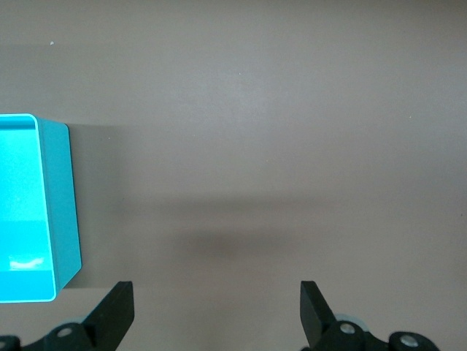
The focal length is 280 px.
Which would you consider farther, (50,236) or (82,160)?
(82,160)

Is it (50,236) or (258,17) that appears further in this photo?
(258,17)

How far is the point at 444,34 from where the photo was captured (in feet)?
1.723

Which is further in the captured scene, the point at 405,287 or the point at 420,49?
the point at 405,287

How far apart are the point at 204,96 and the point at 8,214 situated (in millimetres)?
462

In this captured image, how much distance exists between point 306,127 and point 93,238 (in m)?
0.486

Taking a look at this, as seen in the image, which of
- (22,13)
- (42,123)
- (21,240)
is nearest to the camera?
(42,123)

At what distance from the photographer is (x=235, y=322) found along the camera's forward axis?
24.06 inches

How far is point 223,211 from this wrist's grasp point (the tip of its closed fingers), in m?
0.410

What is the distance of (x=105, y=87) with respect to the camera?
1.761 ft

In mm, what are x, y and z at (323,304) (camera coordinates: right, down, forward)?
(38, 55, 122)

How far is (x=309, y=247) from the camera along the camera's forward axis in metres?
0.586

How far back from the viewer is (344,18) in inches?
20.48

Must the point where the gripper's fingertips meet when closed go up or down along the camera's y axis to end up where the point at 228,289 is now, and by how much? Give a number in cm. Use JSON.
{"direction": "down", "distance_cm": 17.4}

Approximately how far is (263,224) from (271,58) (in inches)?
12.72

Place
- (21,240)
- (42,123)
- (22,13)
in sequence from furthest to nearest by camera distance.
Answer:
(21,240), (22,13), (42,123)

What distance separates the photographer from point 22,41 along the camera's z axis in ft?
1.718

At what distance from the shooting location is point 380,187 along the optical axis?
568 millimetres

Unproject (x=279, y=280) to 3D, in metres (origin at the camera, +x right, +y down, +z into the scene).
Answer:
(0.093, 0.213, 0.597)

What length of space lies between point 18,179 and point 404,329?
87.1 centimetres

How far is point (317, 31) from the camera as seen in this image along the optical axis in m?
0.523

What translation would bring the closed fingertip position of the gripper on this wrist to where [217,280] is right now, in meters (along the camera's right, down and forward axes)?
(-0.028, 0.154, 0.432)

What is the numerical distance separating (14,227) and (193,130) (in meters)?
0.417

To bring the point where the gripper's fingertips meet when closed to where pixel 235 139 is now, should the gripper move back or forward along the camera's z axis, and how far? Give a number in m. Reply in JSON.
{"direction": "forward", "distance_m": 0.388}

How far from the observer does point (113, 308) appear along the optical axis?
12.5 centimetres

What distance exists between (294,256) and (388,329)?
273mm

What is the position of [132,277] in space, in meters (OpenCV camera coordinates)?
(-0.218, 0.208, 0.594)
